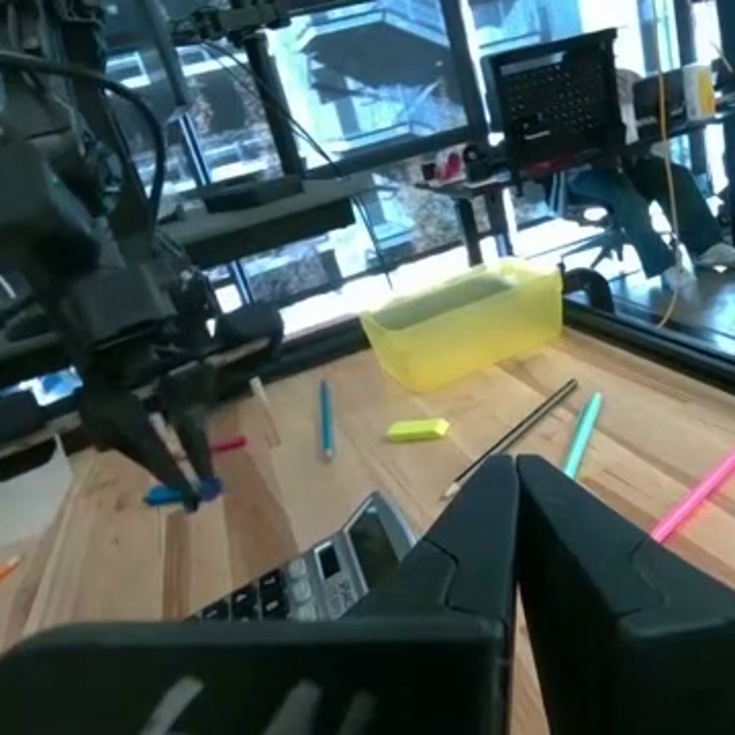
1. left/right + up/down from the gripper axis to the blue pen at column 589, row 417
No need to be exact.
0.09m right / 0.15m down
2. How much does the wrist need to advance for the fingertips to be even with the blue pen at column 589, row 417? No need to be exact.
Approx. 0.35m
